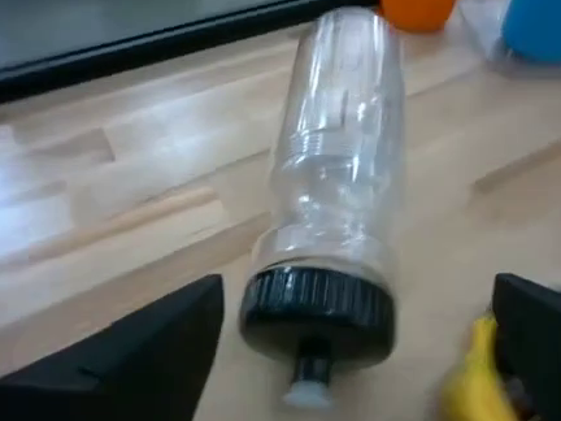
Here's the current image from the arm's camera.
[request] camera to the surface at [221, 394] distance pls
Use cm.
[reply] around 19.7 cm
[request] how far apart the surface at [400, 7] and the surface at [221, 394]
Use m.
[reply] around 0.348 m
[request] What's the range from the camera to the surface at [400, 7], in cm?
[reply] around 37.2 cm
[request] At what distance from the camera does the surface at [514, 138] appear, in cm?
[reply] around 29.4 cm
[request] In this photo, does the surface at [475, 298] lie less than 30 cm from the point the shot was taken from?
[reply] yes
